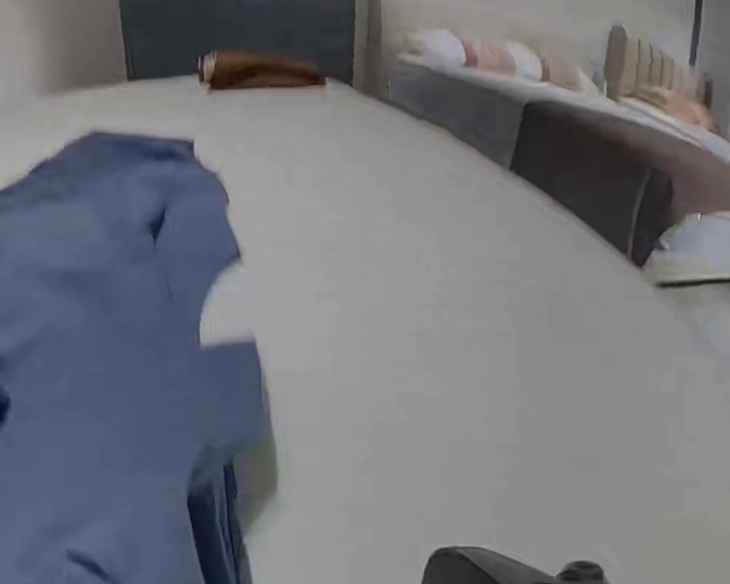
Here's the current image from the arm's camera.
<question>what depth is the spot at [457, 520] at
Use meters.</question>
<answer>0.179 m</answer>
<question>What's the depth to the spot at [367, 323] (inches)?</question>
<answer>11.0 in</answer>
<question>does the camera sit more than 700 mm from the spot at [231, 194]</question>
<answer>no</answer>
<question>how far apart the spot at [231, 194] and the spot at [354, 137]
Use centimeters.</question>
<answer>29.0 cm</answer>
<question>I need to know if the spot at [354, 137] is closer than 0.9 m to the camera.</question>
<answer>yes</answer>
